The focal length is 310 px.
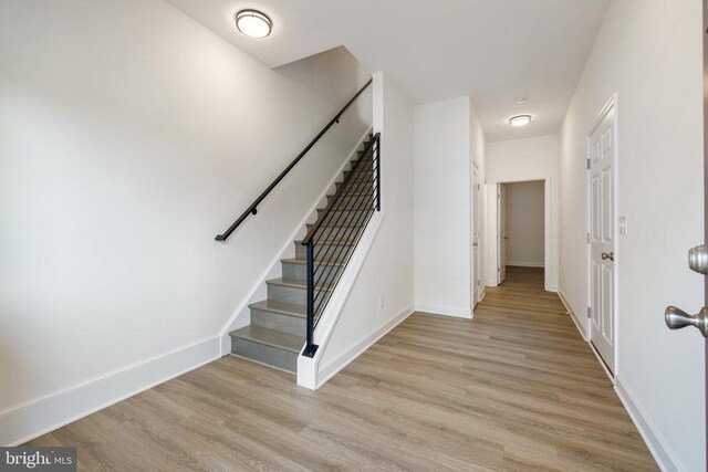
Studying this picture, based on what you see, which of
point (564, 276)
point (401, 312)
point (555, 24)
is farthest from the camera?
point (564, 276)

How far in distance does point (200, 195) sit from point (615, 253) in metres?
3.05

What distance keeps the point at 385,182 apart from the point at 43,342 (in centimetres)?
280

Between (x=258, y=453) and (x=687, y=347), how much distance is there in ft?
6.39

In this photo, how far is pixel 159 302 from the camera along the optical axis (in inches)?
85.7

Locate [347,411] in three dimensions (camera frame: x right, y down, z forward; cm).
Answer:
(-4, 106, 185)

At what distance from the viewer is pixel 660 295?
4.86ft

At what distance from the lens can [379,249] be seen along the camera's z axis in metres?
3.08

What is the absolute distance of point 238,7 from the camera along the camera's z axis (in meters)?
2.21

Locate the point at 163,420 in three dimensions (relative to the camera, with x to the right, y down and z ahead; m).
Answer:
(-1.10, 1.06, 1.76)

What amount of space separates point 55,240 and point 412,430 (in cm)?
222

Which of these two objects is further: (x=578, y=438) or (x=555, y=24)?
(x=555, y=24)

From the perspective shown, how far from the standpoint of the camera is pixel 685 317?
647 millimetres

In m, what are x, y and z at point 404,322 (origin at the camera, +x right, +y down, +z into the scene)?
(0.59, 1.01, 3.60)

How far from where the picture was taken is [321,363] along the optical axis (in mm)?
2186

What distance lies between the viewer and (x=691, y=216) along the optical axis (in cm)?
121

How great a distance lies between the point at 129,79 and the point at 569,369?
12.2ft

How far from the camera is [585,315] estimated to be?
299 centimetres

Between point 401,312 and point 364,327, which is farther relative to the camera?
point 401,312

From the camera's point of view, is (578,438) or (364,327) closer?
(578,438)

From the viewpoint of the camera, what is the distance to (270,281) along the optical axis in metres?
3.00

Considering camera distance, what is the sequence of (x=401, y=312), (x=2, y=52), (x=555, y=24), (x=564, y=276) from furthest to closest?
(x=564, y=276) > (x=401, y=312) > (x=555, y=24) > (x=2, y=52)

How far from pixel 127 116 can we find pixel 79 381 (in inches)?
64.8
